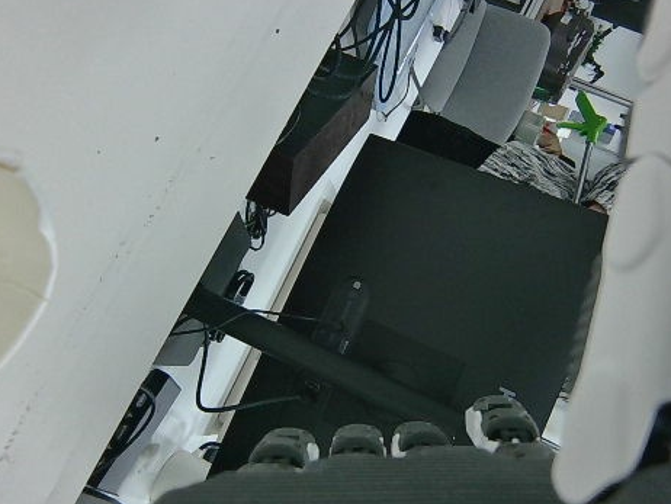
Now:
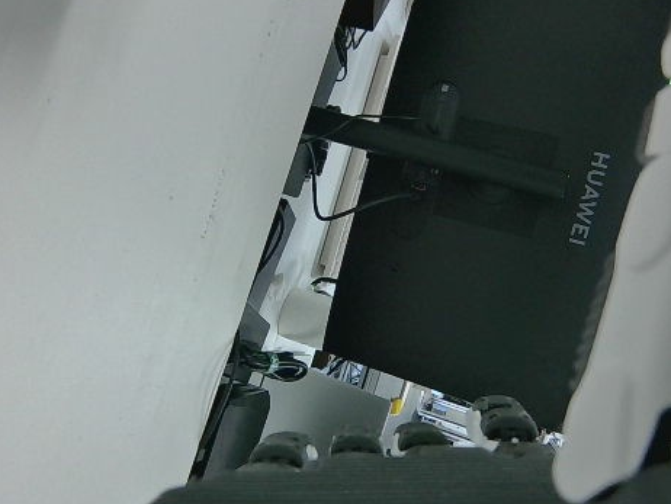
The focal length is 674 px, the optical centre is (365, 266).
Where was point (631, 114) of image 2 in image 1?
[544, 351]
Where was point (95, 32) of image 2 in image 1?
out of view
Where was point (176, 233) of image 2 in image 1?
out of view
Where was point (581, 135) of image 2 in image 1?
[489, 365]
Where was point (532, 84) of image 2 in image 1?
[446, 299]
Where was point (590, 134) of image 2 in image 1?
[499, 365]
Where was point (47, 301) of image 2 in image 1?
out of view
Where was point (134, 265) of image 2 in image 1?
out of view
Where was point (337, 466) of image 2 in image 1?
on the gripper
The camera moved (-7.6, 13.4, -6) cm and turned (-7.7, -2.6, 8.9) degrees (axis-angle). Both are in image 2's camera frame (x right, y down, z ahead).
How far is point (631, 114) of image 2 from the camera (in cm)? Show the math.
Match in image 1: (544, 351)
Lens distortion: small
Without the rotation = (544, 351) rotated by (7.7, 2.6, -8.9) degrees = (580, 230)
Disparity in y = 230 − 114 = 116 px
Pixels from centre = 230 − 266 = -36 px
Depth = (focal length × move down − pixels from centre × move ahead) / disparity = (674 × 13.4 − (-36) × (-6)) / 116 = (9031.6 − 216) / 116 = 8815.6 / 116 = 76.0 cm
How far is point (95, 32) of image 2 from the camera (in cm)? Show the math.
Match in image 1: out of view, so can't triangulate
Estimated depth ≈ 33.1 cm
